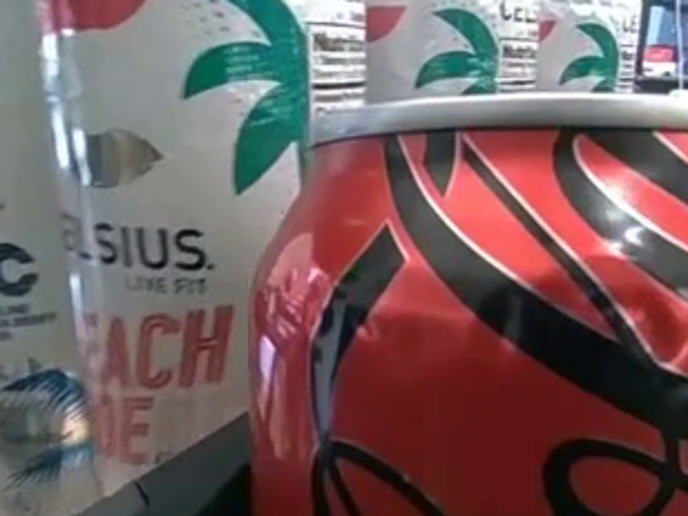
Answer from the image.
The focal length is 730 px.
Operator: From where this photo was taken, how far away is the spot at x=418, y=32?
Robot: Estimated at 16.6cm.
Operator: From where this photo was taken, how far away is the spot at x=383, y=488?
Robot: Its depth is about 6.3cm.
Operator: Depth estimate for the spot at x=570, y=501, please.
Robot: Roughly 5.7cm.
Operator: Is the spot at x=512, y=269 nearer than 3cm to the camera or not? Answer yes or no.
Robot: no
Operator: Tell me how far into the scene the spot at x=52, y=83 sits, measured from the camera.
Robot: The camera is 12.9cm from the spot at x=52, y=83.
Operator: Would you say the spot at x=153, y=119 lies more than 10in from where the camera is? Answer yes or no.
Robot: no
